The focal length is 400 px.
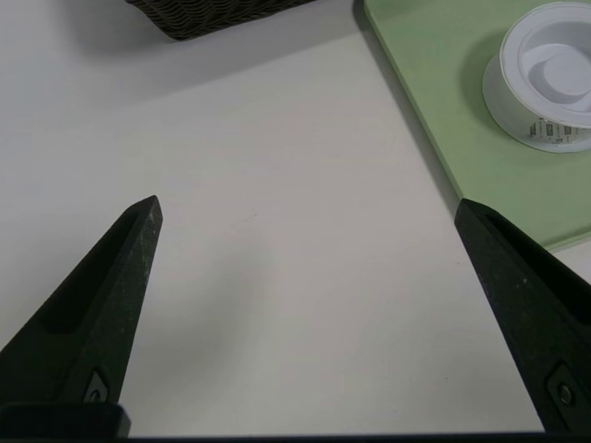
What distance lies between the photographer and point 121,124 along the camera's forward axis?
0.33 meters

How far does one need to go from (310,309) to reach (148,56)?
0.26m

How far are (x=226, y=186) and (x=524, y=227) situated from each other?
0.724ft

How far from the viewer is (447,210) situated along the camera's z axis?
297mm

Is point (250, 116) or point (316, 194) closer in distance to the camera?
point (316, 194)

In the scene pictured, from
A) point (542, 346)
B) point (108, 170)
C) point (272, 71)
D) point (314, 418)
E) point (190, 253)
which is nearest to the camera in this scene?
point (542, 346)

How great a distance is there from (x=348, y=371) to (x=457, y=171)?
167mm

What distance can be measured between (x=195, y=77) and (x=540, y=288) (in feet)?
1.06

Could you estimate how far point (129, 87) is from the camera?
34.1 centimetres

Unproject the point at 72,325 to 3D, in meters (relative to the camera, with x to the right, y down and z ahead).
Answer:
(-0.043, 0.020, 0.074)

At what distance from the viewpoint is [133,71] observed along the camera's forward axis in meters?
0.35

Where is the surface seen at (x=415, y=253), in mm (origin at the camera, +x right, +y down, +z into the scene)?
(86, 23, 288)

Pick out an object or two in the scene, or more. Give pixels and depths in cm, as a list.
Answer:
- white container [572,74]: 30.0 cm

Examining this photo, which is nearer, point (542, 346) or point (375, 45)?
point (542, 346)

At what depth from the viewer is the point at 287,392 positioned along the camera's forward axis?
262mm

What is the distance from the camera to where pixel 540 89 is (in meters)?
0.30

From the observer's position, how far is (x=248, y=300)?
28.1 cm

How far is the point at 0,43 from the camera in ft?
1.19
